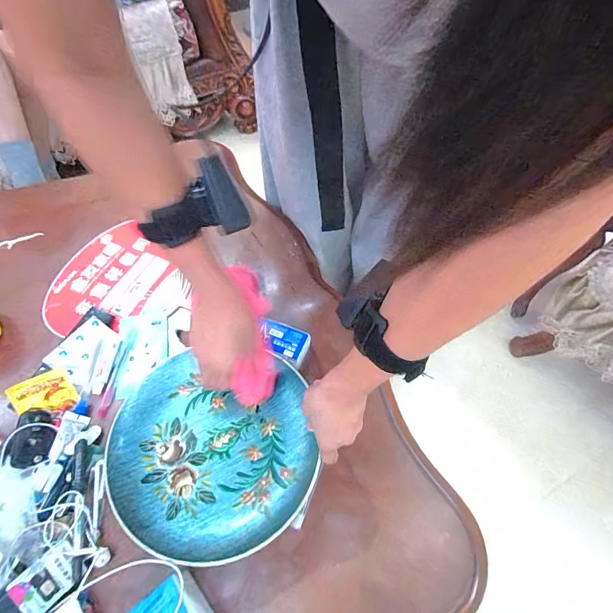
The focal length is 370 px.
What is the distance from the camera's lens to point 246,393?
0.442 m

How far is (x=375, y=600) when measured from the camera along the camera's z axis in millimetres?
370

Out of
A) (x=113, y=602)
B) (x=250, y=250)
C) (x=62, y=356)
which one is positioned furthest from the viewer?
(x=250, y=250)

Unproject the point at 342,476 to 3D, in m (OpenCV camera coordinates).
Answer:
(0.042, 0.197, 0.430)

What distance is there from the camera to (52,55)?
226mm

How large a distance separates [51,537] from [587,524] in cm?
108.2

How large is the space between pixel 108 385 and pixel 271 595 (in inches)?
12.29

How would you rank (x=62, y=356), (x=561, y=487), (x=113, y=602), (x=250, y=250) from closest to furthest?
(x=113, y=602), (x=62, y=356), (x=250, y=250), (x=561, y=487)

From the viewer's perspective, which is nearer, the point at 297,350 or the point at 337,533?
the point at 337,533

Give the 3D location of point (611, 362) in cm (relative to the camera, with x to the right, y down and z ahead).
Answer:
(66.6, 12.2, 80.9)

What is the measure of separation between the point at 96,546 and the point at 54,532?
0.045 meters

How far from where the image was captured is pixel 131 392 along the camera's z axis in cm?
48.6

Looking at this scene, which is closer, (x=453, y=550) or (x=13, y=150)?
(x=453, y=550)

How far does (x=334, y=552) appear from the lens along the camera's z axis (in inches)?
15.31

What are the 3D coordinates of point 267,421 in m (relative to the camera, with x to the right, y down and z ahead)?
(-0.048, 0.141, 0.455)

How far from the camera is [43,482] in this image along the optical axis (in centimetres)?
40.5

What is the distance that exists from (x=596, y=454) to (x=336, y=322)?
0.822m

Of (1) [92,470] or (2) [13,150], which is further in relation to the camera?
(2) [13,150]

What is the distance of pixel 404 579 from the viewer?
38.3 centimetres

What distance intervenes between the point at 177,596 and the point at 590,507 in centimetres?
95.4

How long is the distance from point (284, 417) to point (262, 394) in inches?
1.65

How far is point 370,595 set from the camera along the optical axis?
37.1 centimetres

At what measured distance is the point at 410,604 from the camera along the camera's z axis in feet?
1.222
